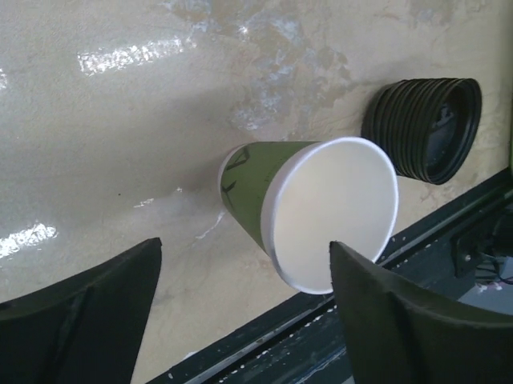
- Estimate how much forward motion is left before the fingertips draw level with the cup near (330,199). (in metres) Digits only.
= 0.063
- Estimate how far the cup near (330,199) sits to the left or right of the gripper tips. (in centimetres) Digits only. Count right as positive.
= 5.7
